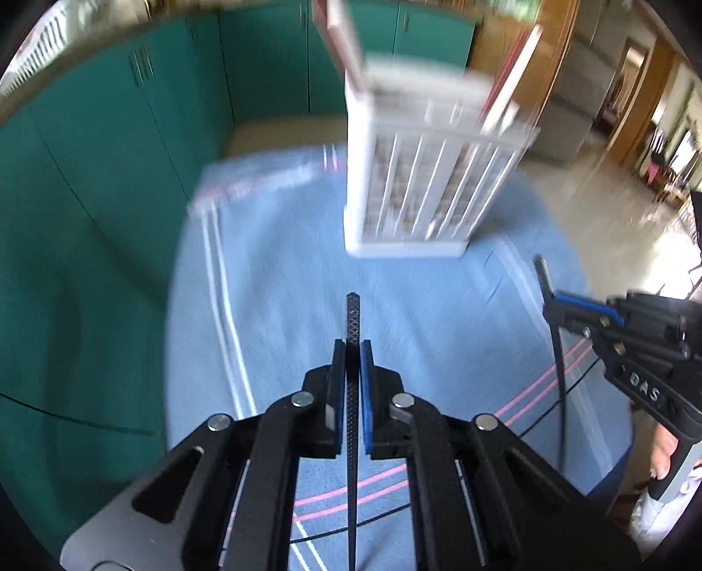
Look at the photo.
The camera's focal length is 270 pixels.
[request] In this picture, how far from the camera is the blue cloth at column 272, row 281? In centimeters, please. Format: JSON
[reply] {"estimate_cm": 25.8}
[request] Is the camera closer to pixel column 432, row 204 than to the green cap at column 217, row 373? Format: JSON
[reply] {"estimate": null}
